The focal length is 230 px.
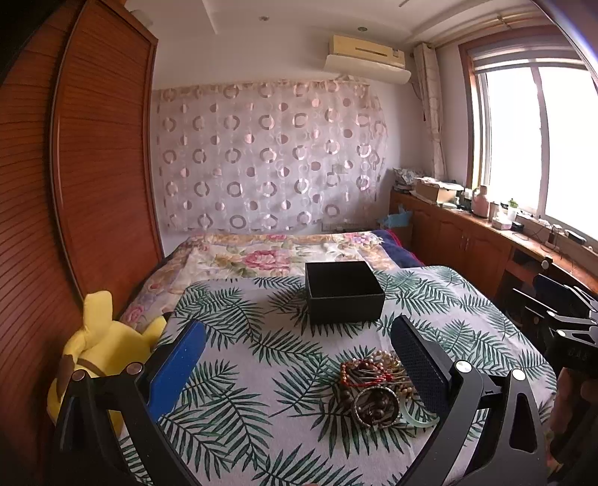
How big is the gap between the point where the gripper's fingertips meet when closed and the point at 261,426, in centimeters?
18.7

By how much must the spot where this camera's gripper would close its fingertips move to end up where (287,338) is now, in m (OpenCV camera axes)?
(-0.017, 0.099, 0.220)

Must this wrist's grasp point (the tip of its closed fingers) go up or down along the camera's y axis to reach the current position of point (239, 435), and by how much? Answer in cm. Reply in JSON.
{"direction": "down", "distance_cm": 17.1}

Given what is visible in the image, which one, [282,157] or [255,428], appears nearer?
[255,428]

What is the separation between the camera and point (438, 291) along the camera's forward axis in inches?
17.63

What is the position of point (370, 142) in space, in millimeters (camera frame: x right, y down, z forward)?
(713, -1099, 2010)

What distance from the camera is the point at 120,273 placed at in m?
0.810

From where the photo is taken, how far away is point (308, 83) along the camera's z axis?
172.8 centimetres

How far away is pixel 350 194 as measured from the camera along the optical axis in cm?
219.2

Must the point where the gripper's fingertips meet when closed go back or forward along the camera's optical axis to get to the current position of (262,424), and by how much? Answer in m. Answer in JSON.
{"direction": "forward", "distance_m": 0.081}

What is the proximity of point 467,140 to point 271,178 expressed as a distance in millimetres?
1887

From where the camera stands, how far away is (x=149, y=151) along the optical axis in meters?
1.024

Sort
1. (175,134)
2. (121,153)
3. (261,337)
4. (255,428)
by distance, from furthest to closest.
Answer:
(175,134) > (121,153) > (261,337) > (255,428)

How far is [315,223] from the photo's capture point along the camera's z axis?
228.2cm

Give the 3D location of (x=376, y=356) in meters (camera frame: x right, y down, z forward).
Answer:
(0.114, 0.150, 0.302)

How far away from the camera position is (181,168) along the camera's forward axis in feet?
6.144

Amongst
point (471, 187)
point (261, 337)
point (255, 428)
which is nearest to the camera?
point (255, 428)

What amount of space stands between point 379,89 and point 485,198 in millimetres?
1501

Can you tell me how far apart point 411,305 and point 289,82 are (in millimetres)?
2157

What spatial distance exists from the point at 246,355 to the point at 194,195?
204.7cm

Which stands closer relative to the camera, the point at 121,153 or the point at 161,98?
the point at 121,153

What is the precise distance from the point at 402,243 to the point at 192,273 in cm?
171.7

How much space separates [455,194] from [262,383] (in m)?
2.013

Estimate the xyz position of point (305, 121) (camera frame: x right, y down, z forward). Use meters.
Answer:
(0.065, -1.229, 1.878)

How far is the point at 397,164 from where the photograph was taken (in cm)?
214.1

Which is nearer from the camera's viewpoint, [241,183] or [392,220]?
[392,220]

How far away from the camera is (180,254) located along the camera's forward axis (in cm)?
123.8
